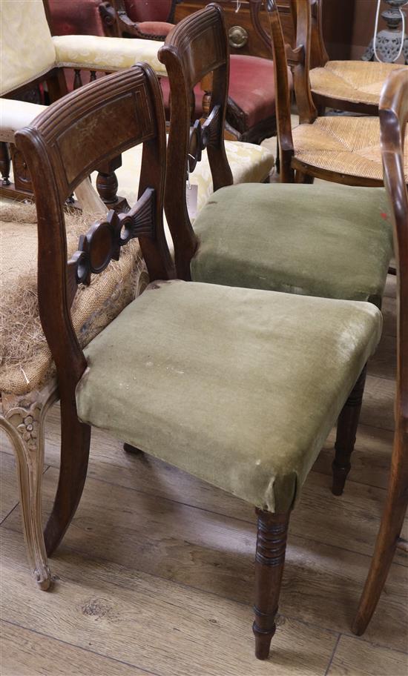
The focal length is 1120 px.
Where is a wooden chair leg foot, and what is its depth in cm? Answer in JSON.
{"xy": [268, 577], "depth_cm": 199.8}
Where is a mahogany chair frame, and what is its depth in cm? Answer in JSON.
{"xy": [104, 235], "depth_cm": 205.5}
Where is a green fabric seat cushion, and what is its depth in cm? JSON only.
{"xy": [228, 381], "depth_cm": 194.1}
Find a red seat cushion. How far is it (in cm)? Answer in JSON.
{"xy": [253, 87], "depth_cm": 356.6}
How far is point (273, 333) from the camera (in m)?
2.043
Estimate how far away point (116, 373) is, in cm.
200.3
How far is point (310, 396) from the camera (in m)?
1.924
